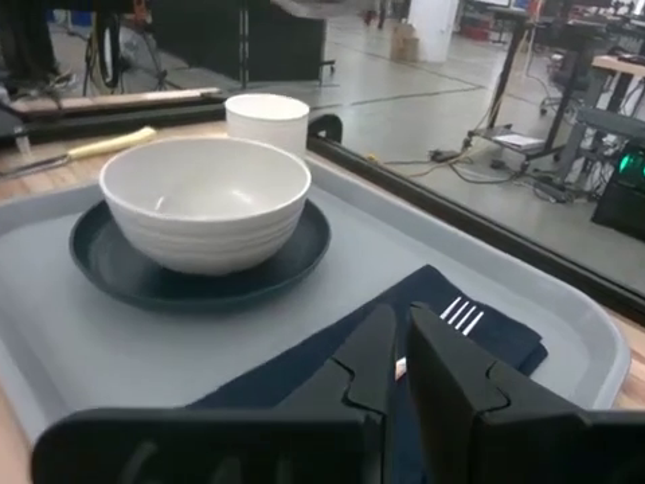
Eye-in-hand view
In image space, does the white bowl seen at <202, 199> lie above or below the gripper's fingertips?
above

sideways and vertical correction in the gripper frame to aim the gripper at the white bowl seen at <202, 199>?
left 5.8 inches, down 1.6 inches

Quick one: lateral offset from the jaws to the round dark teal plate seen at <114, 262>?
left 7.4 inches

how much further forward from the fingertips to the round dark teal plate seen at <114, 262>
7.8 inches

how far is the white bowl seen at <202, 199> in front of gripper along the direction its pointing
10.7 inches

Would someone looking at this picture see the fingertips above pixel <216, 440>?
yes

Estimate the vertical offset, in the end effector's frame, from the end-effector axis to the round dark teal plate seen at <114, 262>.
down 2.7 inches

